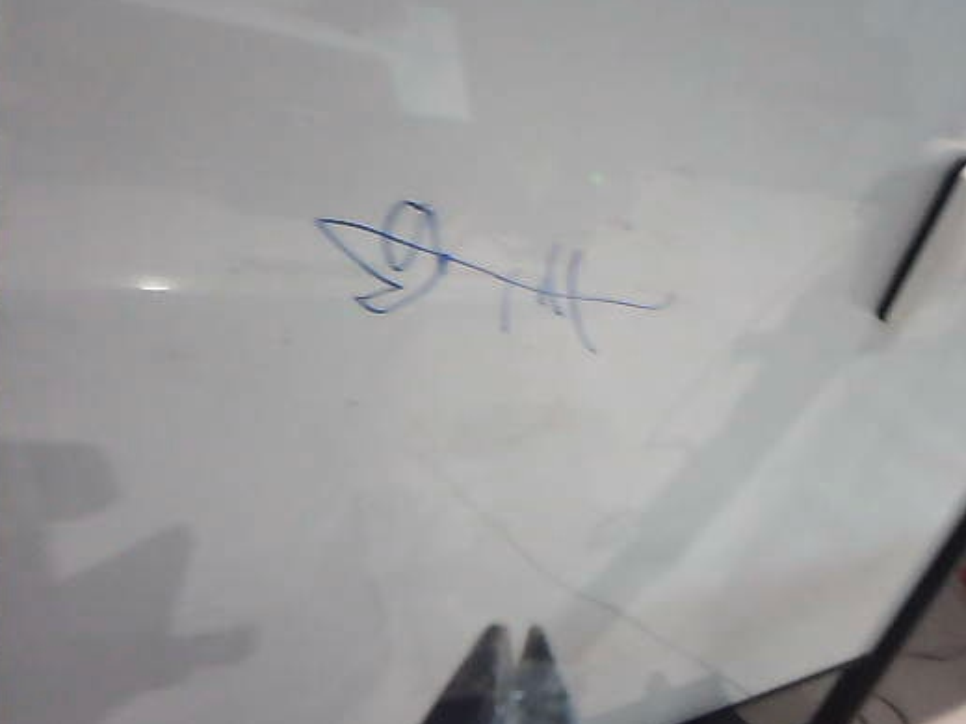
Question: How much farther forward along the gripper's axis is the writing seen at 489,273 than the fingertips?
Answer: approximately 29.0 centimetres

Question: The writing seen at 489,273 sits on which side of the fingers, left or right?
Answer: left

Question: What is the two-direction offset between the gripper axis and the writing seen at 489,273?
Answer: 4.4 centimetres left, then 9.2 centimetres down

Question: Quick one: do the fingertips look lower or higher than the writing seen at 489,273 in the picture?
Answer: lower

